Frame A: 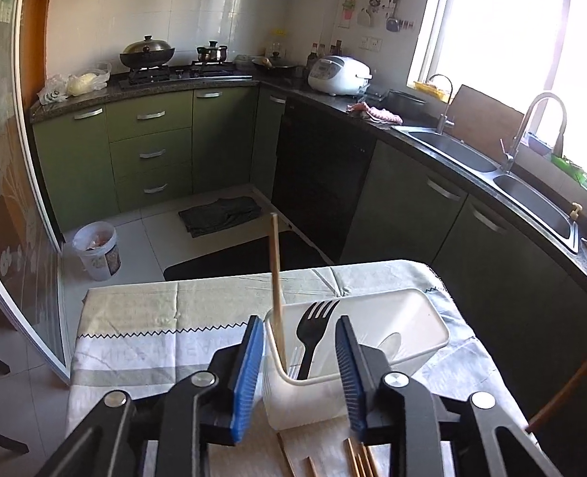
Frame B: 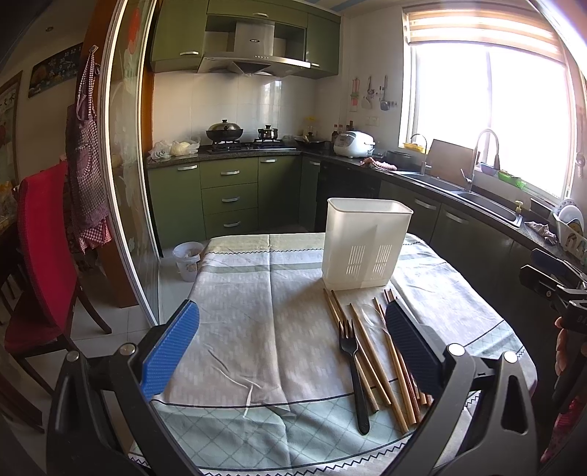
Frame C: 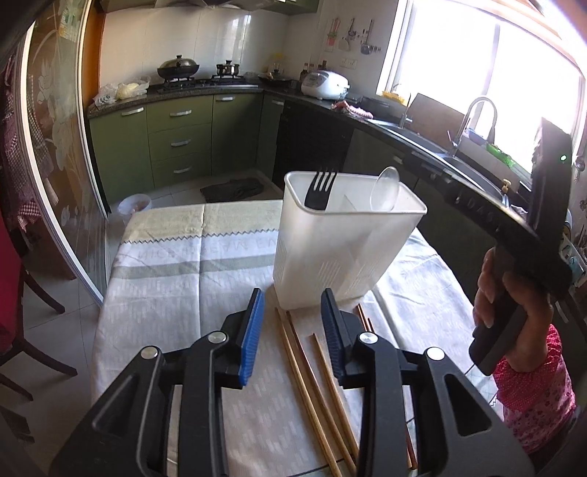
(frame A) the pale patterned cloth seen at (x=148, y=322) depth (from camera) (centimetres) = 34.6
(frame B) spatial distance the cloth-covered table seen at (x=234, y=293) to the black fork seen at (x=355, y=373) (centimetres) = 24.1
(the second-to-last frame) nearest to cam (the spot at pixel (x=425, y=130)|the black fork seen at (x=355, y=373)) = black fork seen at (x=355, y=373)
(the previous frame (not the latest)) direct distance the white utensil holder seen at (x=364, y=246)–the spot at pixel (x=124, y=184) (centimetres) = 102.2
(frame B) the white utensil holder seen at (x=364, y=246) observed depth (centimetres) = 35.9
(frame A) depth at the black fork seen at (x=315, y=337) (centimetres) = 22.8
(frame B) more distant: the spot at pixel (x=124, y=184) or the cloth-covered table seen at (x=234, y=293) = spot at pixel (x=124, y=184)
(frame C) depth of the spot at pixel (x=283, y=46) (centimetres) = 162.4
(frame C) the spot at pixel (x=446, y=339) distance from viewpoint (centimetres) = 26.6
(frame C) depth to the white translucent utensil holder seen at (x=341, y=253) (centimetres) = 21.1
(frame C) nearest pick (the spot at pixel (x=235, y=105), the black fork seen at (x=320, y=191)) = black fork seen at (x=320, y=191)
